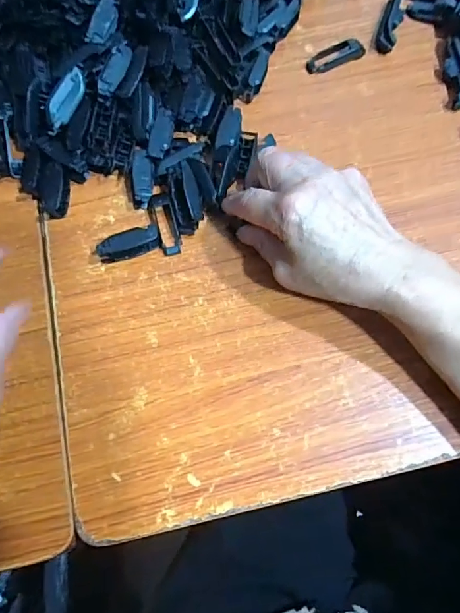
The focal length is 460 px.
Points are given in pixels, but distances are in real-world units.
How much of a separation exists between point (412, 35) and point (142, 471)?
45.9 centimetres

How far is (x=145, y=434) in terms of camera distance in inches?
12.63

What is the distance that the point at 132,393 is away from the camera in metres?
0.330

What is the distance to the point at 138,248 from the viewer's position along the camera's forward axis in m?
0.360

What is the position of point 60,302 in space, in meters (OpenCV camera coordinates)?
(-0.131, -0.003, 0.354)

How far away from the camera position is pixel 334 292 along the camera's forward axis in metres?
0.302

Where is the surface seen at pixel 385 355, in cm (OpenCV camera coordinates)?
(11.4, 3.6, 33.7)

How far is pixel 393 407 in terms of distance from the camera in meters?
0.324

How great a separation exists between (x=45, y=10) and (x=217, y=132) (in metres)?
0.175

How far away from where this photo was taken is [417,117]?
0.409 meters

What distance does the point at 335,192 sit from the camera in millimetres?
300

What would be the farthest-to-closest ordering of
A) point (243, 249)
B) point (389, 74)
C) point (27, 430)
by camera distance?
point (389, 74) > point (243, 249) > point (27, 430)

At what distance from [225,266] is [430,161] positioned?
201 millimetres

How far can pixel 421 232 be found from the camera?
14.55 inches

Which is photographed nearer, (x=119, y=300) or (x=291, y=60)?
(x=119, y=300)

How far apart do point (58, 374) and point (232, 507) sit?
0.512 feet

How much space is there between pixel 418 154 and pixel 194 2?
243mm

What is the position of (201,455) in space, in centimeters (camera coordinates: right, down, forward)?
(-1.9, 10.2, 31.5)

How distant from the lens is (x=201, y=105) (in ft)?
1.308

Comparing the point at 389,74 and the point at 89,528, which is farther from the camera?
the point at 389,74

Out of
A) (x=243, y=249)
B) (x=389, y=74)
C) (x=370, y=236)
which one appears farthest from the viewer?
(x=389, y=74)

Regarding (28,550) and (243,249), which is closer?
(28,550)

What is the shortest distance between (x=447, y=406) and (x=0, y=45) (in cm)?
46.7
